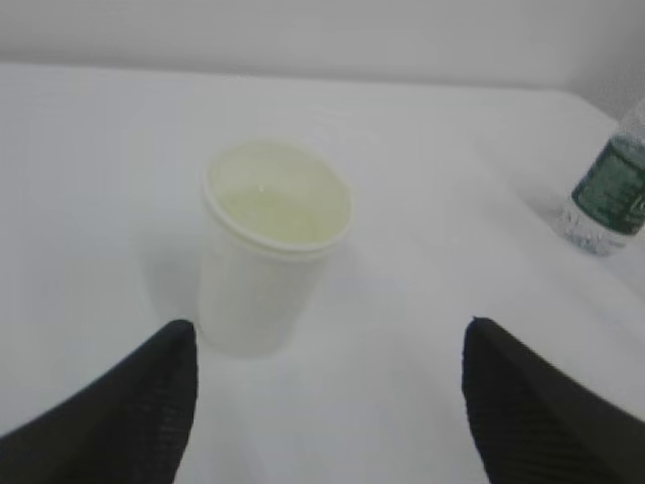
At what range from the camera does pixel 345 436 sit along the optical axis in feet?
0.749

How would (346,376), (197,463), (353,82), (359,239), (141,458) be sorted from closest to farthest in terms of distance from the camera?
(141,458)
(197,463)
(346,376)
(359,239)
(353,82)

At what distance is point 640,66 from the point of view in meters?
0.790

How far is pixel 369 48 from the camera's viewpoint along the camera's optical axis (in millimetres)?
551

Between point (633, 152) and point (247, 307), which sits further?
point (633, 152)

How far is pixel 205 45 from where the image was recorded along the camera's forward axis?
469 millimetres

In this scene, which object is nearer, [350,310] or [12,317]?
[12,317]

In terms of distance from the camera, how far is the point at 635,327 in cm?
35.7

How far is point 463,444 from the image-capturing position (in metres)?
0.242

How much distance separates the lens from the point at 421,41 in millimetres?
573

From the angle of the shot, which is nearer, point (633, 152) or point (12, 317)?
point (12, 317)

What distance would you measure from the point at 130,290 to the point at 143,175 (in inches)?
3.94

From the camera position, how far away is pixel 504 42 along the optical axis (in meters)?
0.629

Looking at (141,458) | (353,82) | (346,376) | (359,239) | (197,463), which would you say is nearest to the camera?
(141,458)

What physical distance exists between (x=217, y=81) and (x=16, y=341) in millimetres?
307

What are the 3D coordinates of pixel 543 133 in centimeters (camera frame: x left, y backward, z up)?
(-26.7, -60.3, 11.1)

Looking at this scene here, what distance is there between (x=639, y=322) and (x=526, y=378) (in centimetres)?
34.2

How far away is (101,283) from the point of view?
25.4cm

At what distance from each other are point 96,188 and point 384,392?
0.208m

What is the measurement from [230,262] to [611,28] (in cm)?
72.5

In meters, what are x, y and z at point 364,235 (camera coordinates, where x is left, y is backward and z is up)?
(-0.029, -0.348, -0.007)

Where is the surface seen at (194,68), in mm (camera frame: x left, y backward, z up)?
(124, -479, 152)

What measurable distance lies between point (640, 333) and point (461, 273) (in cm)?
13.5
